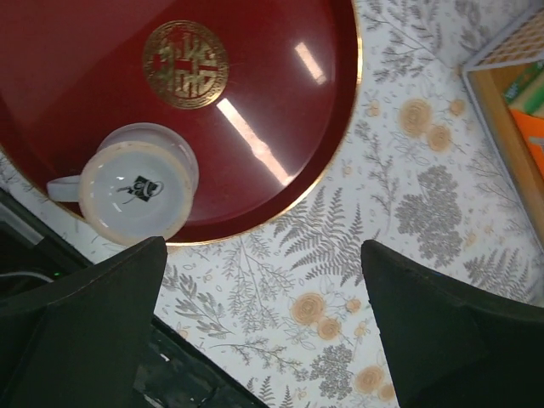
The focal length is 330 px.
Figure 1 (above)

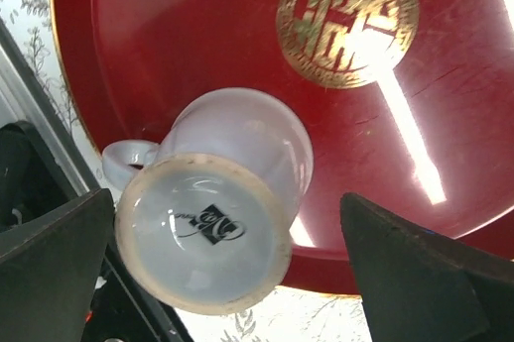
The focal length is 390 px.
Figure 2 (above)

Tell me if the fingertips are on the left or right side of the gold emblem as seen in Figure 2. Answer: Left.
